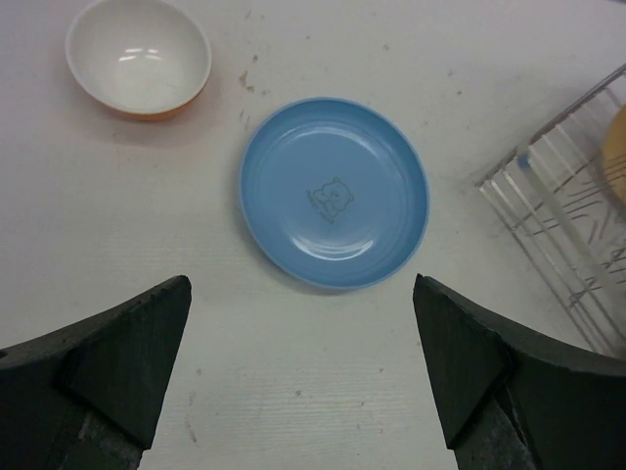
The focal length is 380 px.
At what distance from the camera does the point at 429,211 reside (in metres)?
0.39

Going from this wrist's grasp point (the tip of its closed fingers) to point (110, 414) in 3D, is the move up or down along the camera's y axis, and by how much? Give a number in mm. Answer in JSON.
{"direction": "down", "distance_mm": 19}

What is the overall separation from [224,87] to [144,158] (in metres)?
0.11

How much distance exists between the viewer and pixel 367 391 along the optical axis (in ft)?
1.22

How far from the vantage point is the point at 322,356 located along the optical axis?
0.37 m

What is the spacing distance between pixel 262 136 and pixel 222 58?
10.6cm

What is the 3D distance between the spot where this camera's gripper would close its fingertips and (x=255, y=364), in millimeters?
226

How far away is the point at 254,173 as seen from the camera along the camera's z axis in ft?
1.23

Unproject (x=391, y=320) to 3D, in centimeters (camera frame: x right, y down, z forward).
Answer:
(7.4, 8.4, 39.1)

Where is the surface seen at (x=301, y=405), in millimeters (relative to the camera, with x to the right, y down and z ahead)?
(-16, 155, 352)

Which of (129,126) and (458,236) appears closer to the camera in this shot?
(129,126)

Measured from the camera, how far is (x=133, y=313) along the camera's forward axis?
0.341ft

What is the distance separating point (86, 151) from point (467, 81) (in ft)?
1.45

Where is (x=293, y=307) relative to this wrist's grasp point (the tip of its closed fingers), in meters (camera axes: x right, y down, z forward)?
(-0.016, 0.043, 0.220)

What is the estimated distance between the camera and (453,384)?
0.10 m

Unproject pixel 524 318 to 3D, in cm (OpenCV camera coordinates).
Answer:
(23.6, 9.2, 43.4)

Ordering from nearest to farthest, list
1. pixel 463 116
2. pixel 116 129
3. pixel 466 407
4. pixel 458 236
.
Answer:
pixel 466 407 < pixel 116 129 < pixel 458 236 < pixel 463 116

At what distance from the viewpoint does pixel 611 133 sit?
46.4cm

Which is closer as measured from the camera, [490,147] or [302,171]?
[302,171]

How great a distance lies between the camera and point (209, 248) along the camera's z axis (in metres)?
0.36

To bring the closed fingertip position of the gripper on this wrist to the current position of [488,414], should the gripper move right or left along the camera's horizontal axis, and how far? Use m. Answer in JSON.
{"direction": "right", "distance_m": 0.046}

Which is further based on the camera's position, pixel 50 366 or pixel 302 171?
pixel 302 171

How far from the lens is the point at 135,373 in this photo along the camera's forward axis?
105 mm

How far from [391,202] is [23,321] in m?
0.35

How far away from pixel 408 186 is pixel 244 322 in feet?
0.72

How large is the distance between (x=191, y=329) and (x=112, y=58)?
26.1 centimetres

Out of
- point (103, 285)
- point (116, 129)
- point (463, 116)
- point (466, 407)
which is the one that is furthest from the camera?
point (463, 116)
